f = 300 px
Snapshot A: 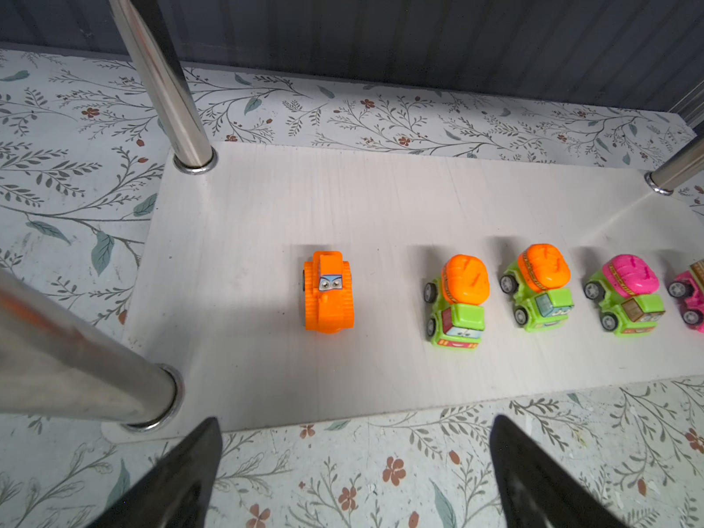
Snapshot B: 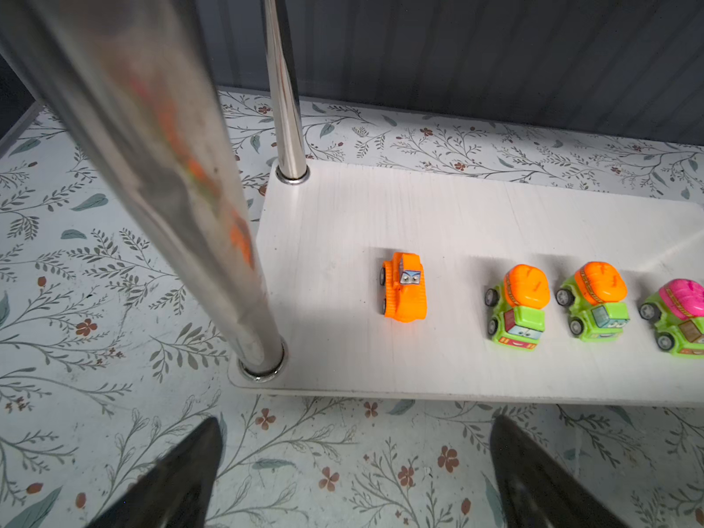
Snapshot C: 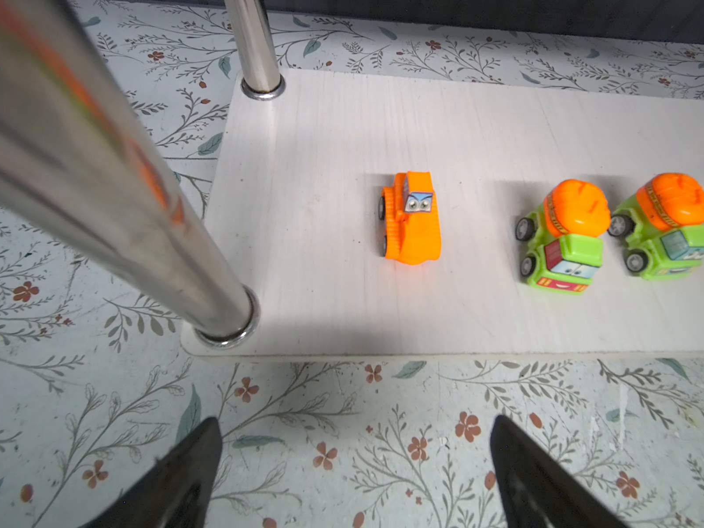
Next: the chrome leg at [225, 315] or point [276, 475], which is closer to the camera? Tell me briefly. Looks like the chrome leg at [225, 315].
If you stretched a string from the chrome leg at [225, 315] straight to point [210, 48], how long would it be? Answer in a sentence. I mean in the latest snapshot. My estimate is 0.331 m.
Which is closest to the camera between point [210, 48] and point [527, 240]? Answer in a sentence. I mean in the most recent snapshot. That's point [527, 240].
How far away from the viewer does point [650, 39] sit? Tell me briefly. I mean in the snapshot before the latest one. Roughly 0.413 m from the viewpoint.
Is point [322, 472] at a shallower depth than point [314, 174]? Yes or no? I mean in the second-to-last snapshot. yes
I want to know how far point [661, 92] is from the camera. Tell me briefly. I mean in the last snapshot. Close to 0.363 m.
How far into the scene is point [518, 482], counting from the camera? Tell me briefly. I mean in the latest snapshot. Around 0.078 m.
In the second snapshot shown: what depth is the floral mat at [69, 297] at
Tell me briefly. Somewhere near 0.259 m.
